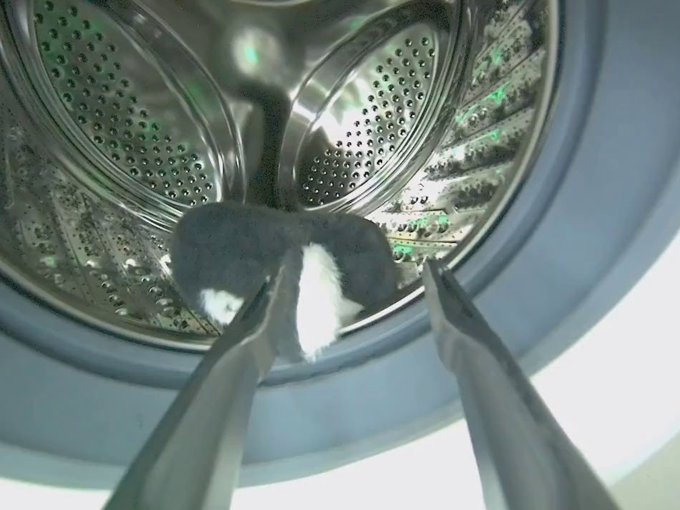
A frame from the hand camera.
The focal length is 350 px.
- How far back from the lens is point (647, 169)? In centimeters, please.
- Approximately 14.5 centimeters
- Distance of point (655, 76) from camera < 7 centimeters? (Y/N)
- N
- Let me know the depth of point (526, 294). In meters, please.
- Approximately 0.208 meters
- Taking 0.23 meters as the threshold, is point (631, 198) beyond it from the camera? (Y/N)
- N
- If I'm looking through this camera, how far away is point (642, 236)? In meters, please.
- Approximately 0.152 meters
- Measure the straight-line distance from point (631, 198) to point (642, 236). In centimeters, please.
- Approximately 1.8 centimeters
